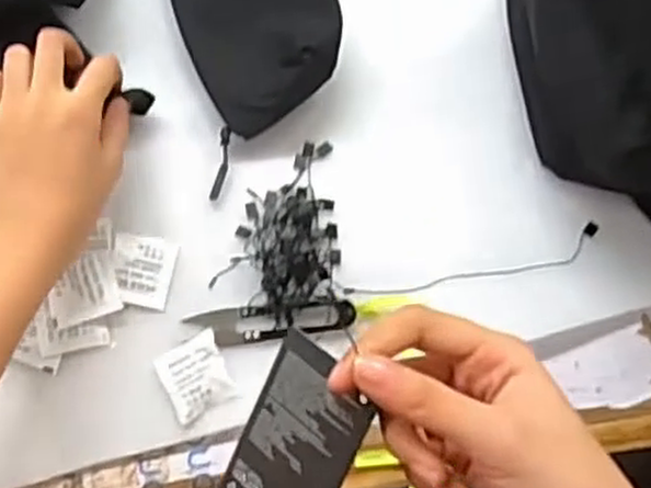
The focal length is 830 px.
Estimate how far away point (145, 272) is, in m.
0.505
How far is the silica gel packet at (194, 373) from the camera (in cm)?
48.1
